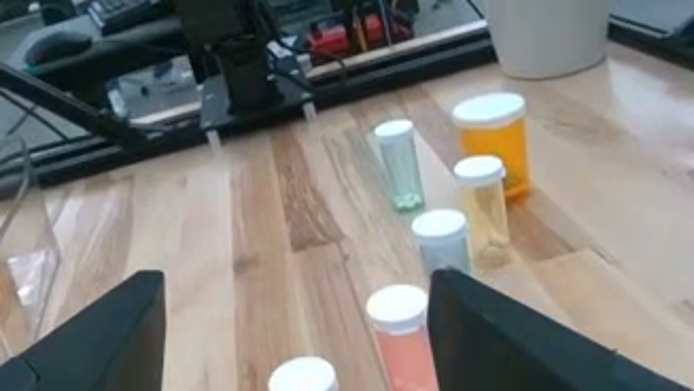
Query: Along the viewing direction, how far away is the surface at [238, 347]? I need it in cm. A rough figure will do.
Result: 46 cm
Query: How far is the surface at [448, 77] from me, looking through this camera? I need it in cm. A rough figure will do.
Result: 91 cm
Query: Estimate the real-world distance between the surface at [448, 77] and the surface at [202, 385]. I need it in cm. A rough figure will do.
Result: 59 cm
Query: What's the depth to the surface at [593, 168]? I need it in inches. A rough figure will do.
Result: 23 in
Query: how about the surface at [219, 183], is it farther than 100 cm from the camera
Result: no
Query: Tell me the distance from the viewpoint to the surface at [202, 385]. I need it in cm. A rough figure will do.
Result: 43 cm
